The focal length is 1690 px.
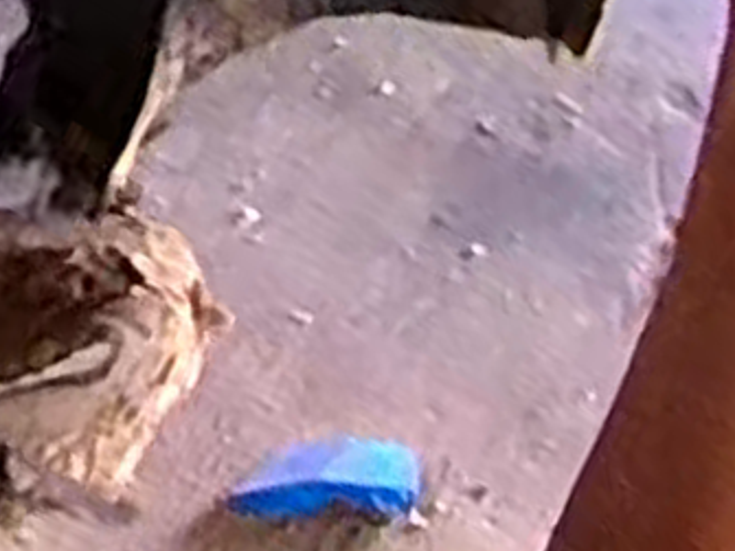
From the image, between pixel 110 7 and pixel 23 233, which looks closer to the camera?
pixel 23 233

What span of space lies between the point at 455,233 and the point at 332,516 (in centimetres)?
22.7

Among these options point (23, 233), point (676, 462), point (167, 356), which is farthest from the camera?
point (23, 233)

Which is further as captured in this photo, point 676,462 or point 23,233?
point 23,233

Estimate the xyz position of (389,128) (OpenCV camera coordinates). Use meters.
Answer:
(0.015, -0.100, 1.161)

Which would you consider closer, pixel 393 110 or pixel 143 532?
pixel 143 532

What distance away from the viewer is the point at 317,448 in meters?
0.981

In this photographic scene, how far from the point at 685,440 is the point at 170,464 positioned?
2.414 ft

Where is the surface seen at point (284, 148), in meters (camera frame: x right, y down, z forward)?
(-0.057, -0.088, 1.176)

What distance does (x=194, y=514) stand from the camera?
3.170ft

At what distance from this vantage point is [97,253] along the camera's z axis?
61.0 cm

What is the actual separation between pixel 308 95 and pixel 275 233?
120 millimetres

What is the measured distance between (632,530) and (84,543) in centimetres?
71.4

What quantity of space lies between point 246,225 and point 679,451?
2.791ft

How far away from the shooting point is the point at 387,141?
1155 mm

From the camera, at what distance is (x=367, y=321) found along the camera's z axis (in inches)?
42.07

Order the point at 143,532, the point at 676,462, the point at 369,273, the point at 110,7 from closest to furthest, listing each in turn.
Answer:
the point at 676,462 → the point at 110,7 → the point at 143,532 → the point at 369,273

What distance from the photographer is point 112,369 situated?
0.537m

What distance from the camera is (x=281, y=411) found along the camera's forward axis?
3.314ft

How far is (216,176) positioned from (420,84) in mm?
153

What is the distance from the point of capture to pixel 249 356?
1.042 m

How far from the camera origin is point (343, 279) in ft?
3.590

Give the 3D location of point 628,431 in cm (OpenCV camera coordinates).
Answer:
(4.6, 2.7, 29.5)
